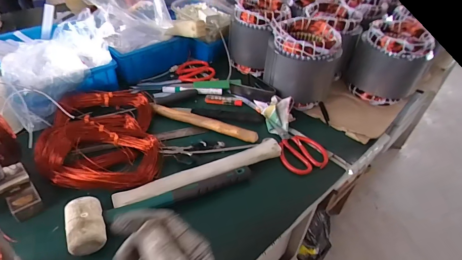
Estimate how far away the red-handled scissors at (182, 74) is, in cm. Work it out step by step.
Opposite edges: (132, 86), (215, 71)
Actual size across the line of sight ~ 21.9 cm
Apparent size = sqrt((215 - 132)**2 + (86 - 71)**2) = 84 px
Focal length ~ 290 px
Depth = focal length * actual size / apparent size = 290 * 21.9 / 84 = 75.6 cm
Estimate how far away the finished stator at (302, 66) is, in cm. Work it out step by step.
Opposite edges: (304, 17), (304, 105)
Actual size across the line of sight ~ 19.9 cm
Apparent size = 105 - 17 = 88 px
Depth = focal length * actual size / apparent size = 290 * 19.9 / 88 = 65.6 cm
